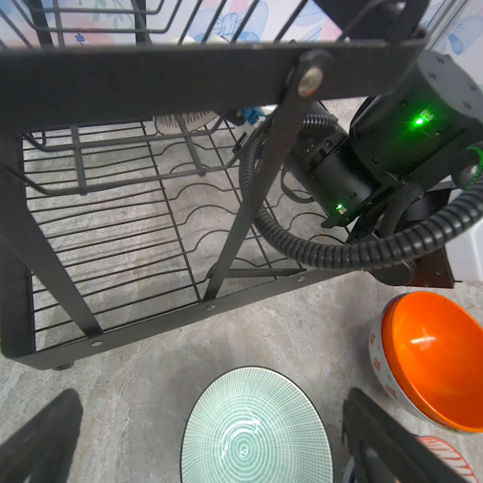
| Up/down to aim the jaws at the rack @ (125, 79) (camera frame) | up |
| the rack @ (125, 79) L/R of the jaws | left |
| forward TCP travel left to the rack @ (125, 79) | 16 mm |
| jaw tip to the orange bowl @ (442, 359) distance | 308 mm |
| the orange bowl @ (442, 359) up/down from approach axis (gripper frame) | down 134 mm |
